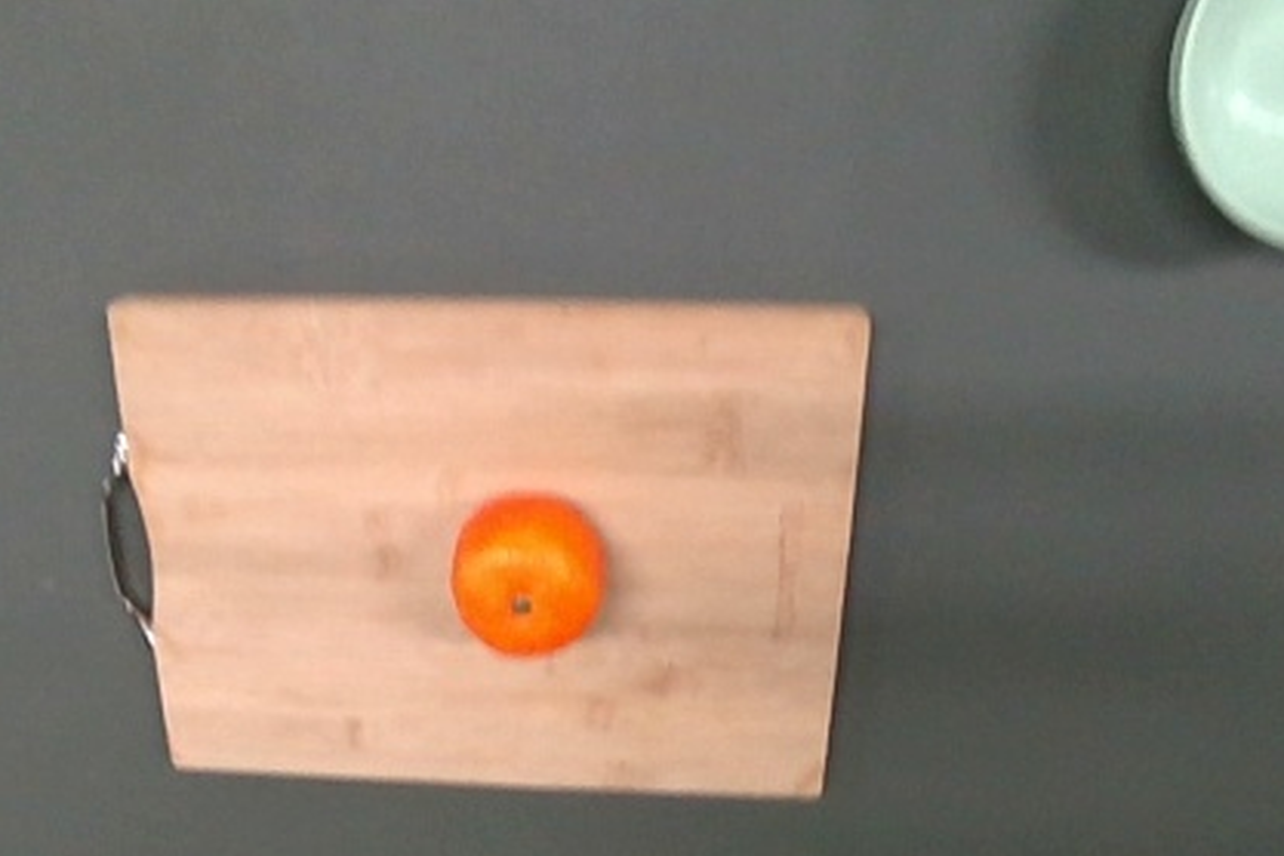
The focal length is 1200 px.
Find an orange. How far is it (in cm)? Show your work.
Position in the image: (528, 568)
Edge pixels: (528, 494), (528, 654)
Apparent size = 654 − 494 = 160 px
Real size ≈ 6.9 cm
Distance = focal length × real size / apparent size = 1200 × 6.9 / 160 = 51.8 cm
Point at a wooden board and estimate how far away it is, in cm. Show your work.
Position in the image: (318, 438)
Edge pixels: (149, 535), (848, 553)
Apparent size = √((848 − 149)² + (553 − 535)²) = 699 px
Real size ≈ 32.6 cm
Distance = focal length × real size / apparent size = 1200 × 32.6 / 699 = 56.0 cm
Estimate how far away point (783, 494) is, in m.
0.53
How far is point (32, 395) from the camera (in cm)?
55.4
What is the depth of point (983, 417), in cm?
52.3
